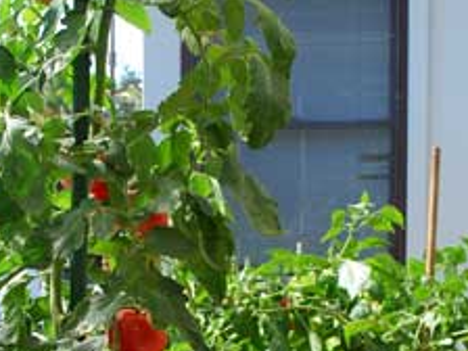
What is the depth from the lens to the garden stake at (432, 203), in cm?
248.5
